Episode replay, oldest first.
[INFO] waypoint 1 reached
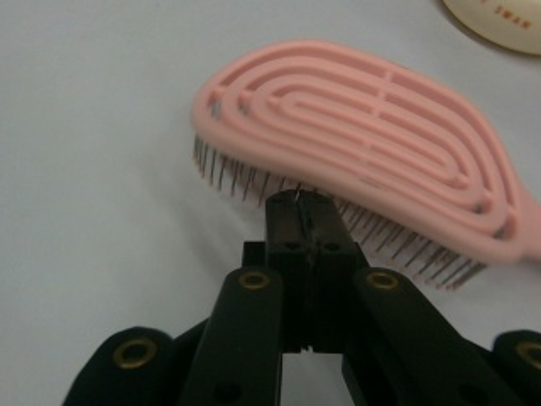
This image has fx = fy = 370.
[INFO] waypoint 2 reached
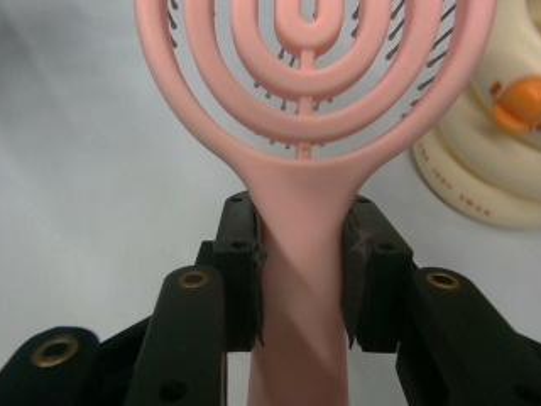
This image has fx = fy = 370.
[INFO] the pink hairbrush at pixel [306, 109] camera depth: 3.2 inches
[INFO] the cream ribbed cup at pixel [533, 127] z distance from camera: 5.7 inches
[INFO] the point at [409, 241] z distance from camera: 8.2 inches
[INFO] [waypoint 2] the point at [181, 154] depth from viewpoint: 9.0 inches
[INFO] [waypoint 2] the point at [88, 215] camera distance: 8.2 inches
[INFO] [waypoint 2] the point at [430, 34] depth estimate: 3.0 inches
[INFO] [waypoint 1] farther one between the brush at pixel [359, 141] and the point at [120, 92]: the point at [120, 92]
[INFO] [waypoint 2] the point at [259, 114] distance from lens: 3.2 inches
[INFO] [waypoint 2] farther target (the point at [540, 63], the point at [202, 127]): the point at [540, 63]
